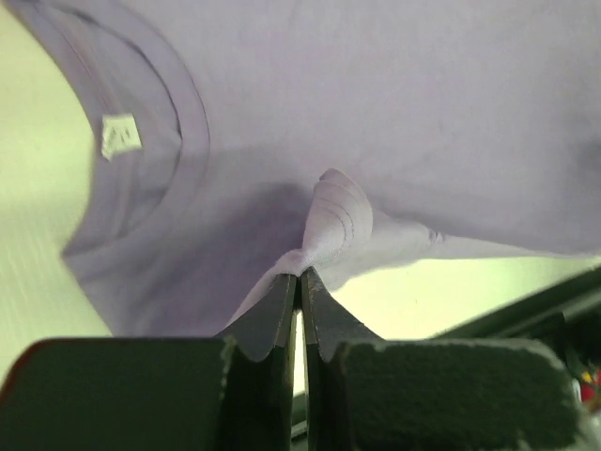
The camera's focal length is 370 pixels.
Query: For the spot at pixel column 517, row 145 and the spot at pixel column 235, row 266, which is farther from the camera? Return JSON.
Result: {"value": "spot at pixel column 517, row 145"}
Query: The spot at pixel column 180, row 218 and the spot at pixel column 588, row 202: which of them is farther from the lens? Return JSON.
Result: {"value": "spot at pixel column 588, row 202"}
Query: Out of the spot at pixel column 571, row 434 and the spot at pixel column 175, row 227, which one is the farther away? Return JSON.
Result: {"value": "spot at pixel column 175, row 227"}
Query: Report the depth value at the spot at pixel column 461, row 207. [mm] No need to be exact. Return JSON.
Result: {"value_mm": 388}
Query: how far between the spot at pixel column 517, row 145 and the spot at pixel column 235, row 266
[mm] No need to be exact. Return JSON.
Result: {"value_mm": 359}
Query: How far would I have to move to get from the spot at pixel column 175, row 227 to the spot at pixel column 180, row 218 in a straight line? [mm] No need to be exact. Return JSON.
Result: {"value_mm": 8}
